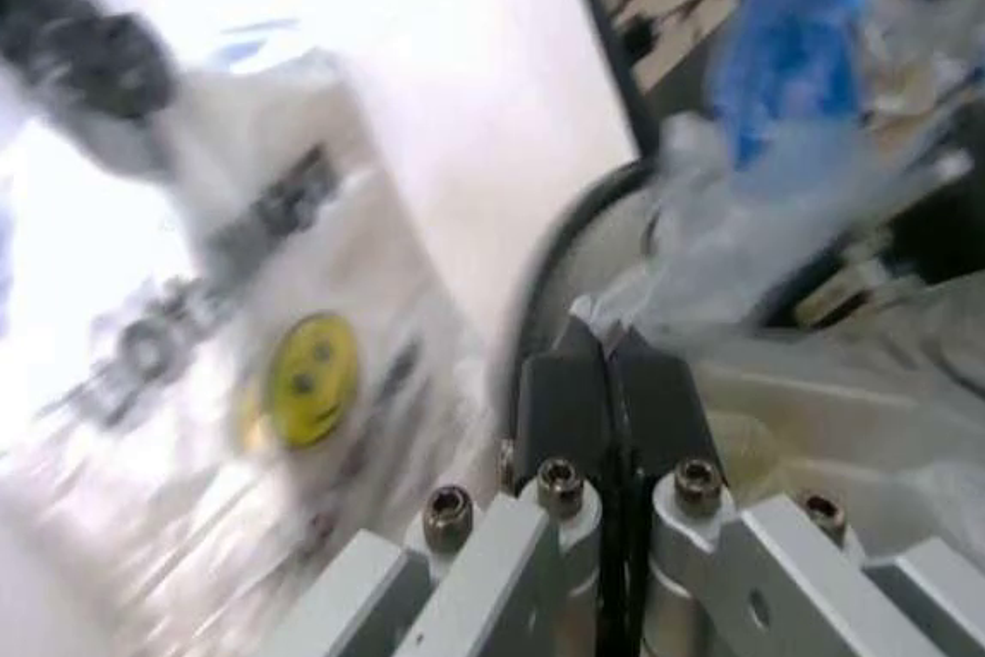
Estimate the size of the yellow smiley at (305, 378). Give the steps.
Physical size ≈ 6.7 cm
Edges: (269, 374), (356, 386)
Size in the image = √((356 - 269)² + (386 - 374)²) = 88 px
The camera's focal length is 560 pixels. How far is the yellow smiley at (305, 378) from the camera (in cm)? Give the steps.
Distance from the camera = focal length × physical size / size in the image = 560 × 6.7 / 88 = 42.6 cm
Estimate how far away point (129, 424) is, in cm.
35.7
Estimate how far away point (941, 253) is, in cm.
19.1
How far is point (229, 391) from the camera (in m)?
0.376
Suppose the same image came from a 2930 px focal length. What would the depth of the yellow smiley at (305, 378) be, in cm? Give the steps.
Distance from the camera = focal length × physical size / size in the image = 2930 × 6.7 / 88 = 223.1 cm
